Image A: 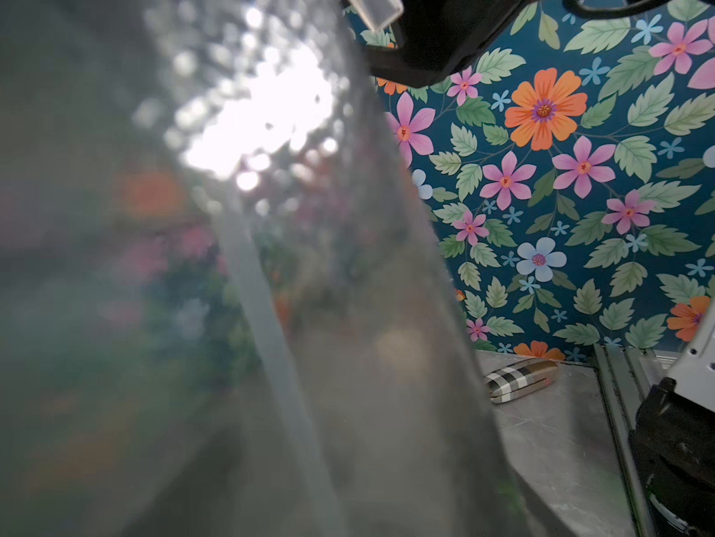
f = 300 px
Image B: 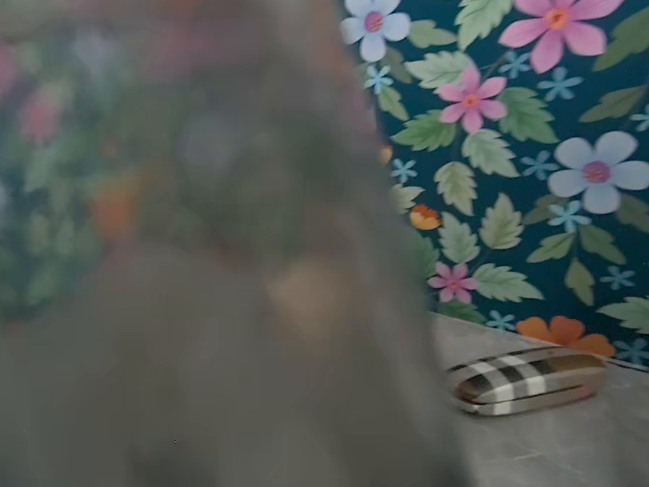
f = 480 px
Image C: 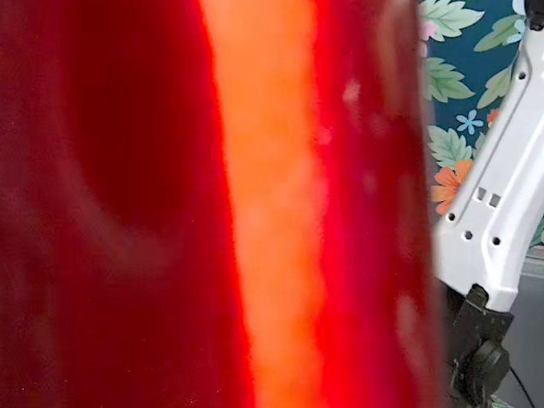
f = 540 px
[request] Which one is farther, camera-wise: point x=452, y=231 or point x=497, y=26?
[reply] point x=497, y=26
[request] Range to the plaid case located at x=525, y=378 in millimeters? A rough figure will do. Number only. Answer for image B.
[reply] 539
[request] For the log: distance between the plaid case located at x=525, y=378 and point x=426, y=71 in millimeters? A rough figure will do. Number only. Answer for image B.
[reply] 323
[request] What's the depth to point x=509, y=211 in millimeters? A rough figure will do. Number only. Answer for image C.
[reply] 390
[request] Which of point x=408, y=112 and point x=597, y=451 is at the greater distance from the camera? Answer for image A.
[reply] point x=408, y=112
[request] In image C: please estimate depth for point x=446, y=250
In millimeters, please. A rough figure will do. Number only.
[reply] 410
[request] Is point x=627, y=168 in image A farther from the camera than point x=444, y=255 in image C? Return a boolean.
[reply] true
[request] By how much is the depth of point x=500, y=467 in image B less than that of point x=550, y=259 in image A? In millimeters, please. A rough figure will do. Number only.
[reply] 77
